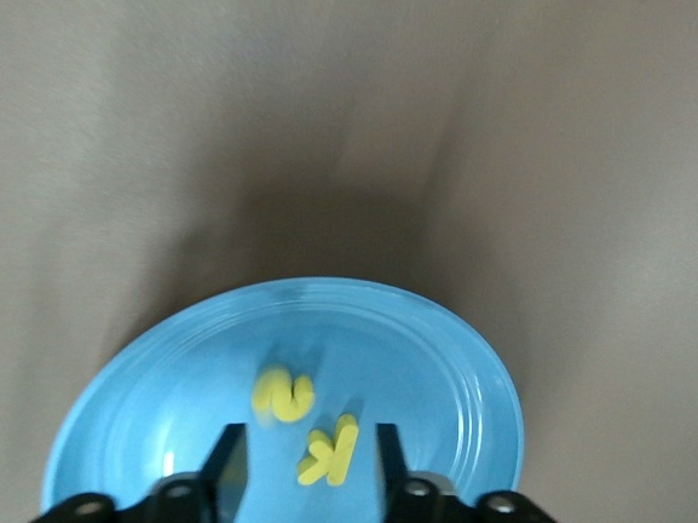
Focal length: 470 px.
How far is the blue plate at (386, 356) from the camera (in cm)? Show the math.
True size ≈ 18.0 cm
Edge pixels: (68, 417), (520, 417)
Size in pixels = 520 - 68 = 452 px
Distance = focal length · true size / size in pixels = 470 · 18.0 / 452 = 18.7 cm
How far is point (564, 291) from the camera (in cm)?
22.1
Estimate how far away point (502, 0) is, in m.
0.177
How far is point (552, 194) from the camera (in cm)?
20.5
